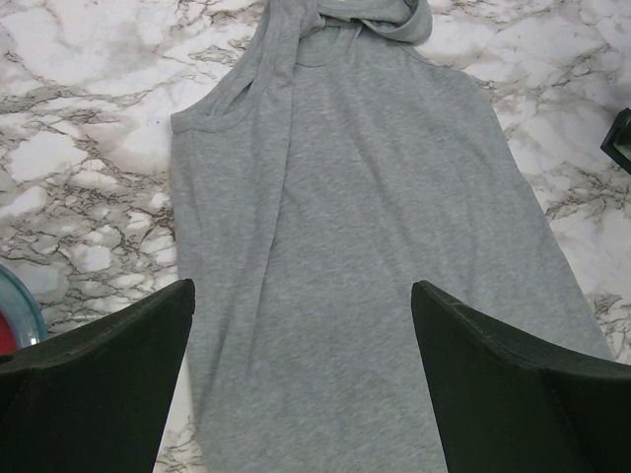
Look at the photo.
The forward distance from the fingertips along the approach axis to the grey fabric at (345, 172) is 21.4 cm.
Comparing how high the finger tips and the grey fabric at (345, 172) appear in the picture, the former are lower.
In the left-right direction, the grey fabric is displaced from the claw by 3.3 cm to the right.
